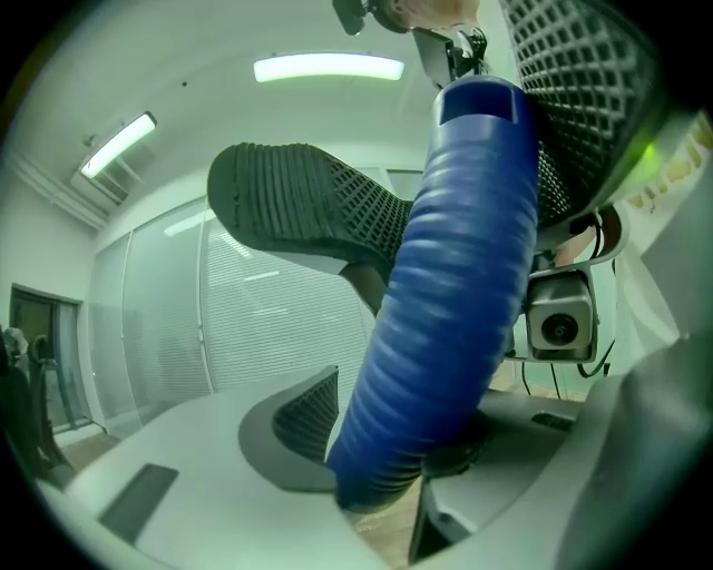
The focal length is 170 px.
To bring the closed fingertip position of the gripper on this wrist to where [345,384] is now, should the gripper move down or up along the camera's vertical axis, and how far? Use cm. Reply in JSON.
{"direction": "down", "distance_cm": 68.3}

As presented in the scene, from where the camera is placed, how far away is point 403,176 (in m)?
1.654

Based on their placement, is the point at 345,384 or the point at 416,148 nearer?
the point at 345,384

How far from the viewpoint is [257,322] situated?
3.825 ft

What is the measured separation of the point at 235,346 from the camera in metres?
1.099

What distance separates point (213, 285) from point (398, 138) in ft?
8.568

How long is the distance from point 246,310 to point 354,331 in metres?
0.862

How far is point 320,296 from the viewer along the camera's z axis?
126.5 cm

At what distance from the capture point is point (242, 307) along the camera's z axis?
116.2 centimetres

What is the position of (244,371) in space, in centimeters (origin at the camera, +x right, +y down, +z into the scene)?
(-89.2, 64.9, 107.8)

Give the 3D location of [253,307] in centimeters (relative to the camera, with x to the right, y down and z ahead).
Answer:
(-82.5, 15.6, 117.8)

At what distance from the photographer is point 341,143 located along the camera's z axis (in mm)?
1540

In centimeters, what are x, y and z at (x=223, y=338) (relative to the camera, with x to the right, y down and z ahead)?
(-107.7, 40.6, 108.8)

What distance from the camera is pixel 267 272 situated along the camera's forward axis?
1.243 m

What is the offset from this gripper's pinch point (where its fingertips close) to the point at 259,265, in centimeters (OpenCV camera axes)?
(-82.3, -23.5, 113.0)

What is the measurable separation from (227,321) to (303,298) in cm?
65.1

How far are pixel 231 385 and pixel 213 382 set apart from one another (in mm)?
174

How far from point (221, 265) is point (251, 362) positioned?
839mm

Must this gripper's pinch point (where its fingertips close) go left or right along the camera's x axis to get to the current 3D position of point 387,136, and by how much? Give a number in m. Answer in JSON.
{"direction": "right", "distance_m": 0.337}

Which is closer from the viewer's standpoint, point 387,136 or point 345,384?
point 345,384

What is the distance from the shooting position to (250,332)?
1.142 meters

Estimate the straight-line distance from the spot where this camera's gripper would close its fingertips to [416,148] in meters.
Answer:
2.539

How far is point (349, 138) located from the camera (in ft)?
5.160

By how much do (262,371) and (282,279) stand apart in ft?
2.393
